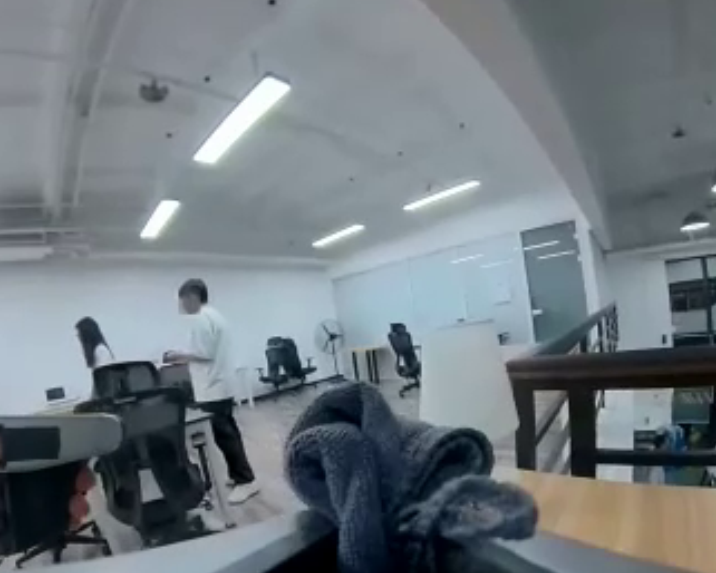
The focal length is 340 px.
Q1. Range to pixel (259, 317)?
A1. 19.4 feet

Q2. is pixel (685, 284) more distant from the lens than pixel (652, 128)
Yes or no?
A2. Yes

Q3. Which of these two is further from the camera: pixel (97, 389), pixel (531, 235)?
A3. Pixel (531, 235)

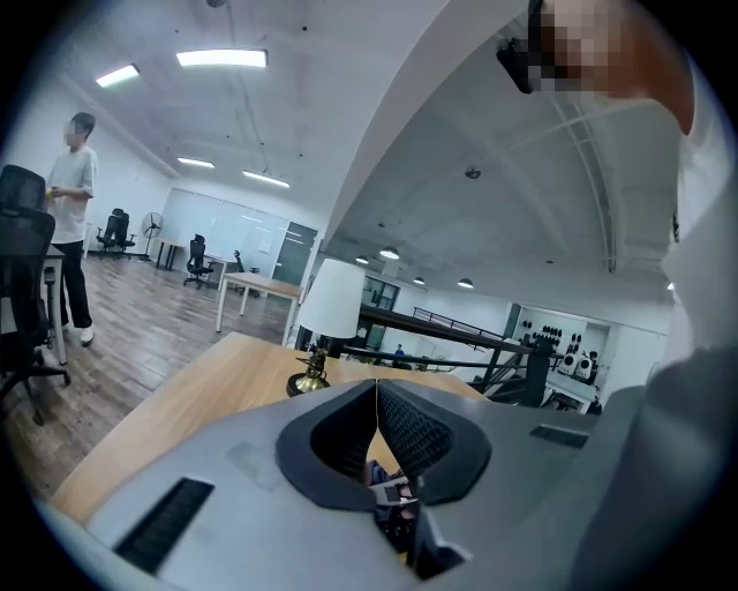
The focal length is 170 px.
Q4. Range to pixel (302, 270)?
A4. 15.8 feet

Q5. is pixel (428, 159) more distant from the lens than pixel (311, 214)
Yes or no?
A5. No

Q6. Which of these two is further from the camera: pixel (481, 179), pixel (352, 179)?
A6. Pixel (481, 179)

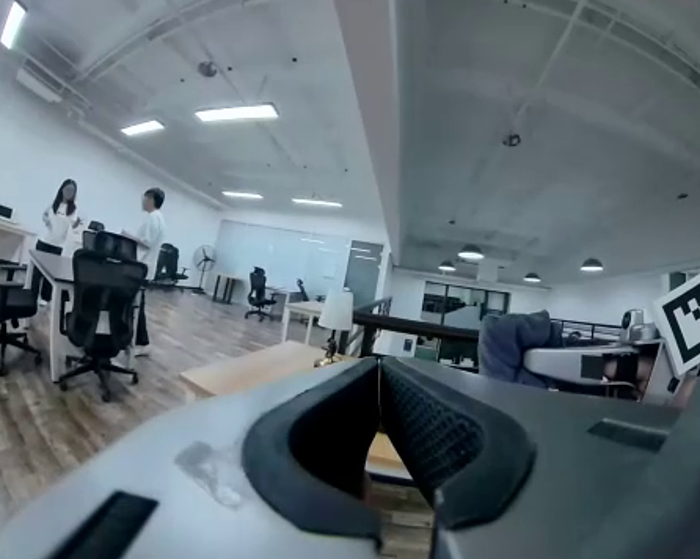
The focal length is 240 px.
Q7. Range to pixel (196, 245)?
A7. 18.8 feet

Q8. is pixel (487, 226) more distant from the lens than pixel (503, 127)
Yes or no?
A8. Yes

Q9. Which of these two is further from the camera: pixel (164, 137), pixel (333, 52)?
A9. Pixel (164, 137)

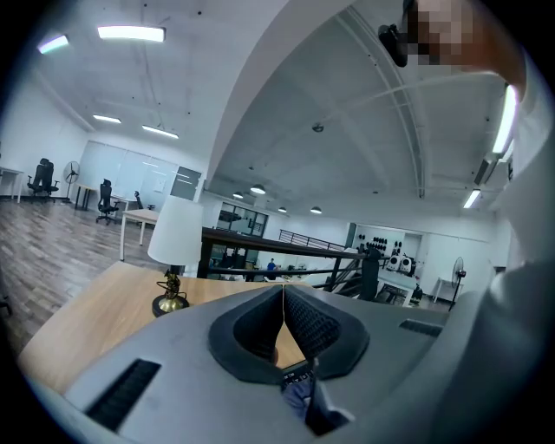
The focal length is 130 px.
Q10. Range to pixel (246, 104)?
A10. 3.2 feet

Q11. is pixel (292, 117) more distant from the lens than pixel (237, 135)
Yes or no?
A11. No

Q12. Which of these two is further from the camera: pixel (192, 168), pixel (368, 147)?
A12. Pixel (192, 168)

